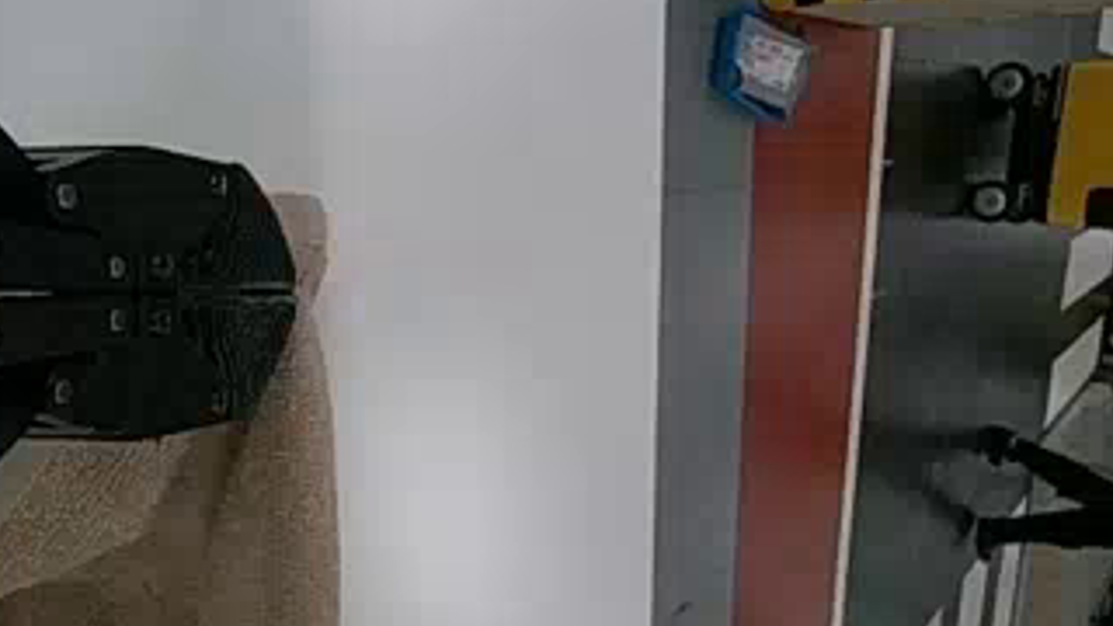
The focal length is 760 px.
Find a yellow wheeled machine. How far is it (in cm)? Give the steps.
Position in the image: (1100, 113)
Endpoints: (1072, 228), (1086, 65)
Size in the image = sqrt((1086 - 1072)^2 + (228 - 65)^2) = 164 px
Physical size ≈ 70.8 cm
Distance = focal length * physical size / size in the image = 760 * 70.8 / 164 = 328.1 cm
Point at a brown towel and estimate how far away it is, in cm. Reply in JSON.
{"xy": [137, 599], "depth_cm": 31.8}
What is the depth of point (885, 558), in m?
3.495
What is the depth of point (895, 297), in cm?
312.5
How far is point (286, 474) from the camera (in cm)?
32.1
